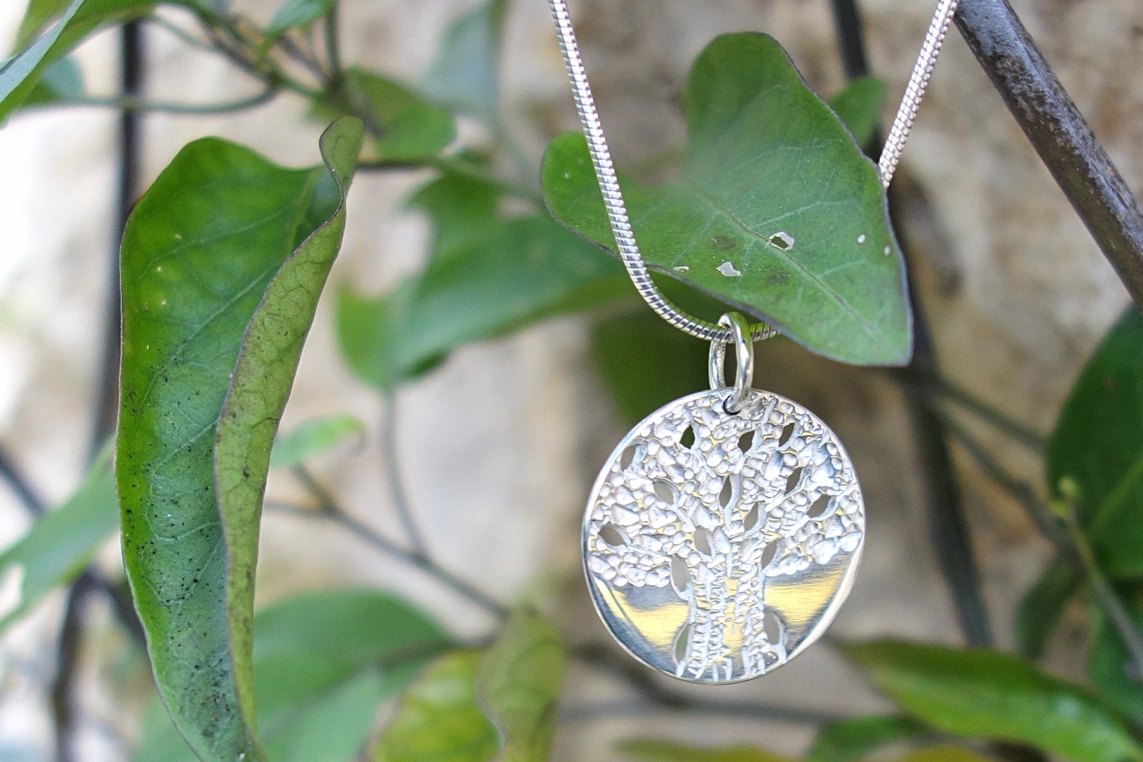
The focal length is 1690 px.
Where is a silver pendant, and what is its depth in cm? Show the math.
Position in the image: (724, 528)
Edge pixels: (674, 676), (745, 329)
Size in pixels = √((745 − 674)² + (676 − 329)²) = 354 px
True size ≈ 2.9 cm
Distance = focal length × true size / size in pixels = 1690 × 2.9 / 354 = 13.8 cm
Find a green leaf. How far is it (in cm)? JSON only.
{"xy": [215, 420], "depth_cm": 10.8}
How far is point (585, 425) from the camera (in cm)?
19.1
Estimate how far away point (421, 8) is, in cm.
19.8
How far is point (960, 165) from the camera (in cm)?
15.9
